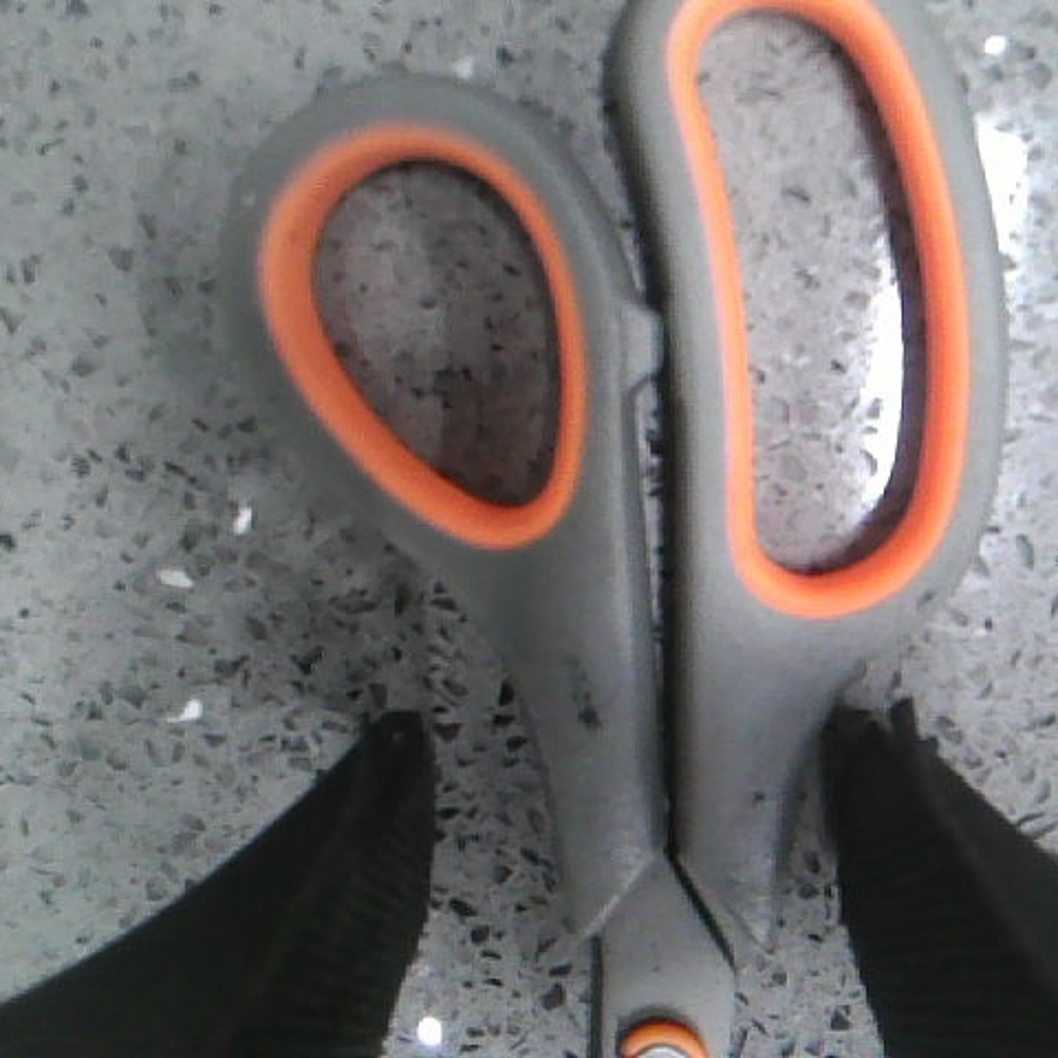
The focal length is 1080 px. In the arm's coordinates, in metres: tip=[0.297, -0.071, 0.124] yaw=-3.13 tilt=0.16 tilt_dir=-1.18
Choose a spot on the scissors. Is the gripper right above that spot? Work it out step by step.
Scissors: pixel (668, 825)
Going straight down, the gripper lands at: (644, 787)
Offset right in the picture ≈ 0.003 m
Offset up in the picture ≈ -0.006 m
Picture right, in the arm's axes = (cos(yaw), sin(yaw)) = (cos(-3.13), sin(-3.13)) = (-1.000, -0.012)
Picture up, in the arm's axes = (-sin(yaw), cos(yaw)) = (0.012, -1.000)
Move = offset right · picture right + offset up · picture up = 0.003 · (-1.000, -0.012) + (-0.006) · (0.012, -1.000) = (-0.003, 0.006) m
New position = tip + move = (0.297, -0.071) + (-0.003, 0.006) = (0.294, -0.065) m
Distance to move = √((-0.003)² + 0.006²) = 0.007 m
Lined up (within 0.02 m)? 0.007 < 0.02, so yes
